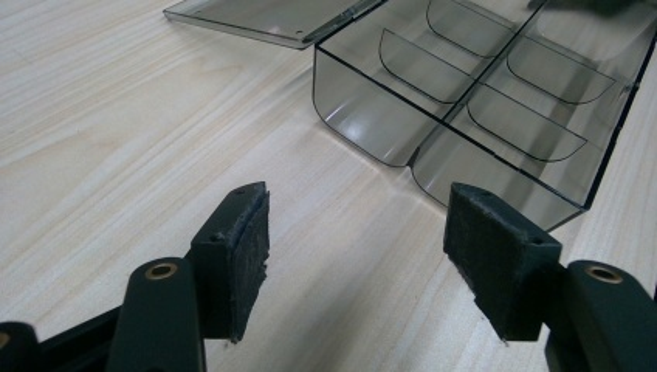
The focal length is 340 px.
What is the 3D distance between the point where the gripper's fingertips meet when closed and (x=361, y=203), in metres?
0.05

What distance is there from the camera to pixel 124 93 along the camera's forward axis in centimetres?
18.1

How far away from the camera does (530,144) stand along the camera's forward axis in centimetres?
18.7

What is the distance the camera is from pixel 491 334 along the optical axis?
134mm

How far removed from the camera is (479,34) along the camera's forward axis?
23.9 cm

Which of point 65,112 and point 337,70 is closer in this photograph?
point 337,70

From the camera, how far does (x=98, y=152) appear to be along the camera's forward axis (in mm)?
160

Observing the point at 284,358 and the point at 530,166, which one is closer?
the point at 284,358

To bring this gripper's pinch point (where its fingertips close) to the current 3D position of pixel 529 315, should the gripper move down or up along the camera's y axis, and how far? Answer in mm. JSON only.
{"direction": "down", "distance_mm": 20}

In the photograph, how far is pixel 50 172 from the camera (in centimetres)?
15.2

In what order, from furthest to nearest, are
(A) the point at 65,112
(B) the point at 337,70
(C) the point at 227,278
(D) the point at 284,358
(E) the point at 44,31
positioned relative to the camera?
(E) the point at 44,31 > (A) the point at 65,112 > (B) the point at 337,70 > (D) the point at 284,358 > (C) the point at 227,278

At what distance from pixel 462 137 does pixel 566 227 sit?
0.282 ft

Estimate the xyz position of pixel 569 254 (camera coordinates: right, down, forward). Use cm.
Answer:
(11.2, 3.2, 15.6)

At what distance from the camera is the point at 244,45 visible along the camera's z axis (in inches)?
8.27

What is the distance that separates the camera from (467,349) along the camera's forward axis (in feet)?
0.43

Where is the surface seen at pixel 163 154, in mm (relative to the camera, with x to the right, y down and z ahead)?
(-80, -16, 163)

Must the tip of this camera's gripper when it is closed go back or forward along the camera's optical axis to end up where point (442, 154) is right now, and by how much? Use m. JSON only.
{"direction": "forward", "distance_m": 0.025}

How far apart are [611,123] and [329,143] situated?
12.7 cm

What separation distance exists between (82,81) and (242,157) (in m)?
0.10

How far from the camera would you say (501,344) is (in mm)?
132

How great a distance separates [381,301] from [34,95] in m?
0.20

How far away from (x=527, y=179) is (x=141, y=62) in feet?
0.68

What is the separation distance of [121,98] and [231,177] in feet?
0.26

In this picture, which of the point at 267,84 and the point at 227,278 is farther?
the point at 267,84

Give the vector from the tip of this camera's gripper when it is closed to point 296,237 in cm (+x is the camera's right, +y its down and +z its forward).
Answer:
(-2.4, 1.5, 3.4)

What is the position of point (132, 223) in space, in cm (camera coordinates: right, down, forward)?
(-8.4, 1.6, 14.3)

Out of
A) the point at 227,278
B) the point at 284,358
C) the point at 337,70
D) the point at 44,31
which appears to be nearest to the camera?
the point at 227,278
